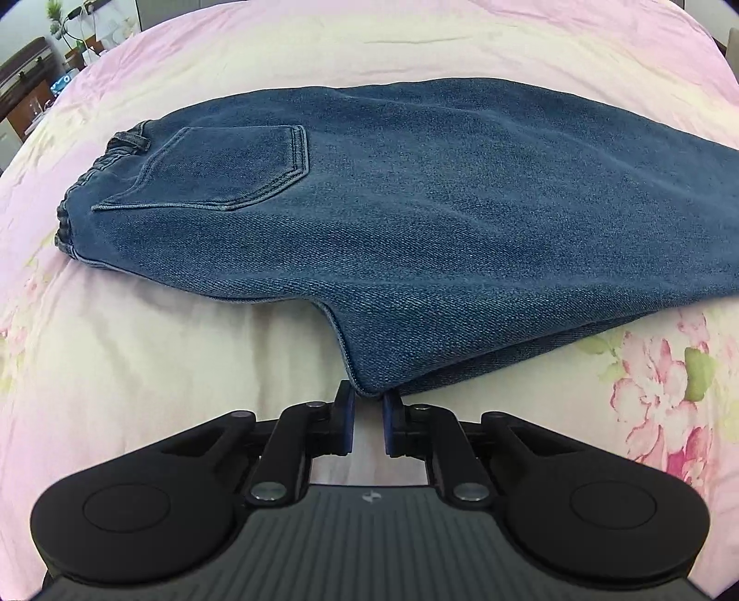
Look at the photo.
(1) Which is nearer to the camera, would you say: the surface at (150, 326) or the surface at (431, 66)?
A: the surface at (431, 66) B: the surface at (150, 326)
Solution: B
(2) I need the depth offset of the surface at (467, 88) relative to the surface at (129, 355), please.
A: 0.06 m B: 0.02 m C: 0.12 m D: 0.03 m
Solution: A
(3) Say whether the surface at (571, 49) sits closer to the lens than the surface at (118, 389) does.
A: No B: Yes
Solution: A
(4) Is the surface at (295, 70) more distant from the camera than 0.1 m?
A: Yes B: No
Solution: A
